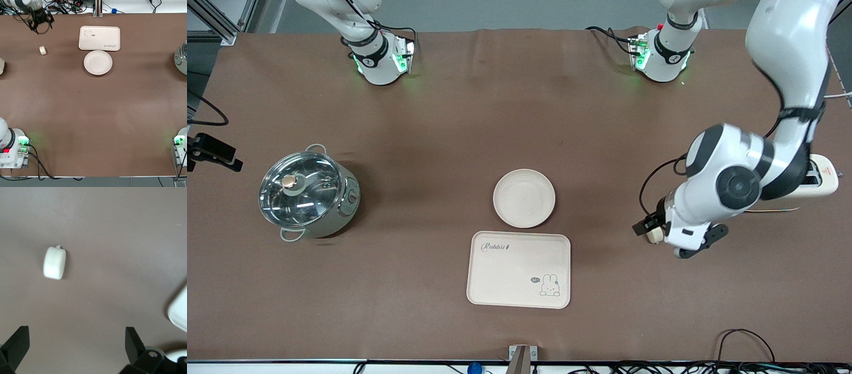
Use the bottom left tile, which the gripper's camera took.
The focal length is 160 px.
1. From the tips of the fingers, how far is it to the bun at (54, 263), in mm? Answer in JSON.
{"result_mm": 175}
